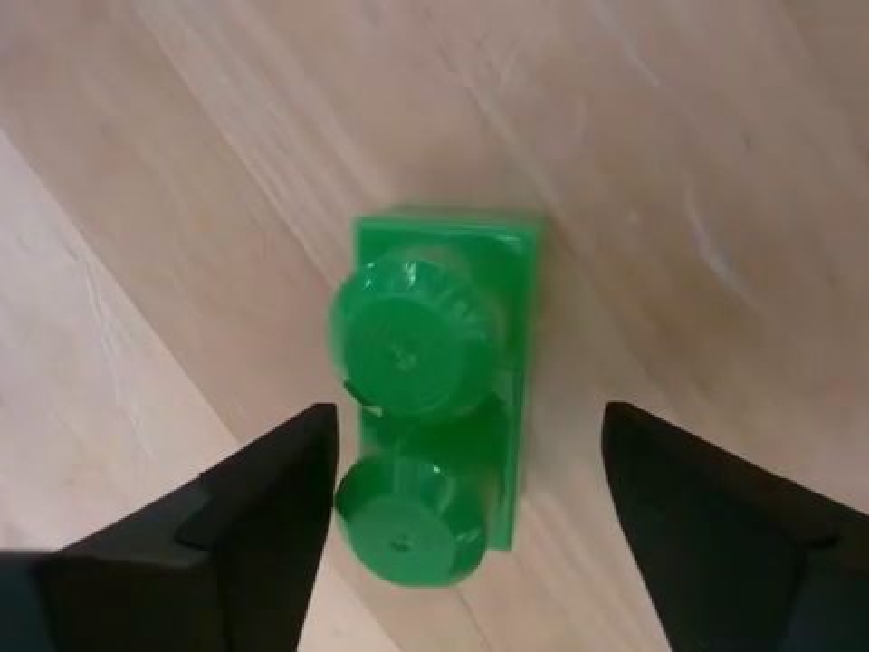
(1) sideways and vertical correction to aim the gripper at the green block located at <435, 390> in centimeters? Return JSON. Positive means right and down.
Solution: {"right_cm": -0.8, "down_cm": -1.8}
